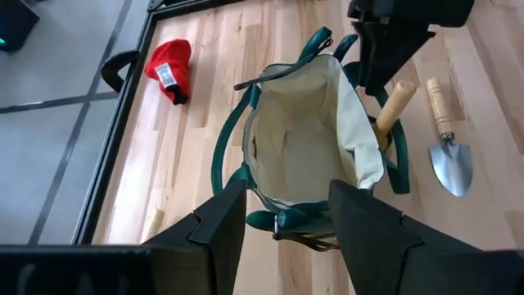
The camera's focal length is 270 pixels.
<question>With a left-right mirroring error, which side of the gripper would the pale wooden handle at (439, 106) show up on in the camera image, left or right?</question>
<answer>left</answer>
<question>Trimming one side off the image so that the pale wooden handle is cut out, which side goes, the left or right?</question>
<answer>right</answer>
